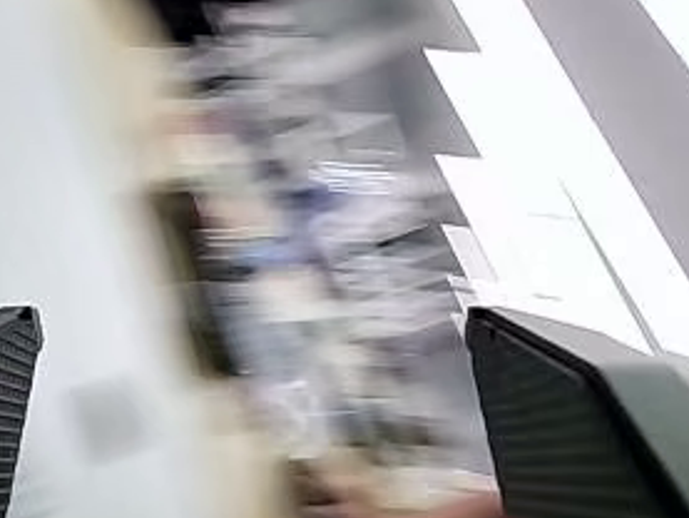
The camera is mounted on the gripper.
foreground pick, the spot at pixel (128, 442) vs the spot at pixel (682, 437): spot at pixel (682, 437)
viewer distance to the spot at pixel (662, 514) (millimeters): 62
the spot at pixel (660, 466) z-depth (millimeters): 63
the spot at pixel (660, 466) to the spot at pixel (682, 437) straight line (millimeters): 4
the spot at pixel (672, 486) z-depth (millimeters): 62
